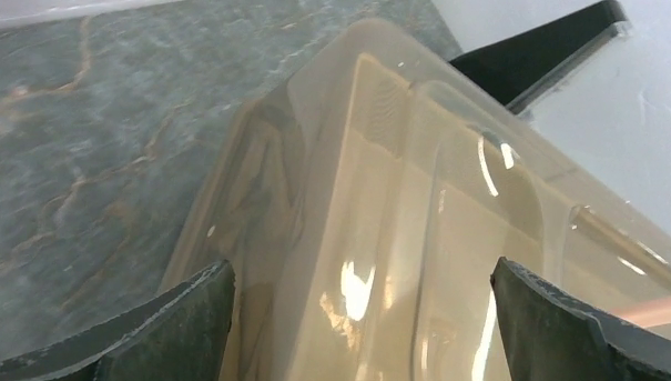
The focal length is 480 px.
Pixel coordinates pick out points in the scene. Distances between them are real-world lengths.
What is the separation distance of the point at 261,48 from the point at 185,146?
124 millimetres

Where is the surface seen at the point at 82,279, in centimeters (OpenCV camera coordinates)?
(-14.8, 5.3, 29.1)

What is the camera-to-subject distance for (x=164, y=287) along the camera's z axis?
0.312 m

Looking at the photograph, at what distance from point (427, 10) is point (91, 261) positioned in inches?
18.89

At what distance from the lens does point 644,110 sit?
1.802ft

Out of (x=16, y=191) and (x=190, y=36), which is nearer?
(x=16, y=191)

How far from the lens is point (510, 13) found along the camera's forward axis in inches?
23.84

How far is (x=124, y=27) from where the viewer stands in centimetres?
36.5

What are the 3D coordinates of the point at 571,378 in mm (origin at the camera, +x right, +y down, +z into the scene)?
(46, 36, 88)

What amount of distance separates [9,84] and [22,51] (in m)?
0.026

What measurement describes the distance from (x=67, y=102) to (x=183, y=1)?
13.2cm

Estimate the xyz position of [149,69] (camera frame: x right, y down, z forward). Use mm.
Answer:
(-134, -87, 363)

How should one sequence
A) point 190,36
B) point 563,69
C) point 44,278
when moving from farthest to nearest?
point 563,69 > point 190,36 > point 44,278

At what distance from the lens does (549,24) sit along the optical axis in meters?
0.436

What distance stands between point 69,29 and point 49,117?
69 mm

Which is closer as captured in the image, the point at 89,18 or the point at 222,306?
the point at 222,306

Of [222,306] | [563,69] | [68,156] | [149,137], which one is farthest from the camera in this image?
[563,69]

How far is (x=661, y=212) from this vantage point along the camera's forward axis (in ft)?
1.899

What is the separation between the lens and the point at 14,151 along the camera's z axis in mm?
297

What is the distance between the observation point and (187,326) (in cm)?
10.9

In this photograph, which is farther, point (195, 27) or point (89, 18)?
point (195, 27)

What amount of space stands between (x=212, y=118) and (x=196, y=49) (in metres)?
0.059

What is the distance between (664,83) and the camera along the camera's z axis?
0.526 m
